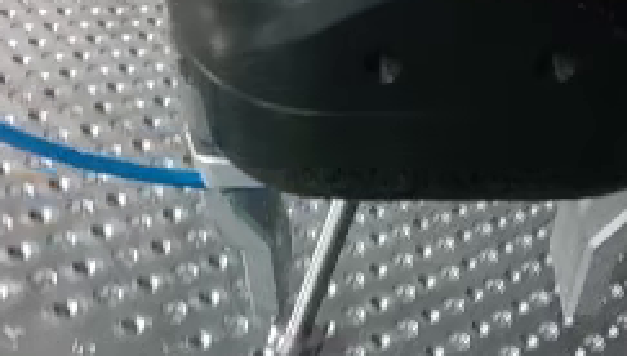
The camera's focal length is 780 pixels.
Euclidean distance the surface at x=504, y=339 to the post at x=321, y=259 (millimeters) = 95
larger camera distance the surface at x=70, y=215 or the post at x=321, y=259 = surface at x=70, y=215
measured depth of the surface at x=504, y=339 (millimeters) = 287
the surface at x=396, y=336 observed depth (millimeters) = 271
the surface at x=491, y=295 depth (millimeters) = 307
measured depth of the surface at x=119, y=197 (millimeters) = 293
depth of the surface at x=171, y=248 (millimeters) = 276
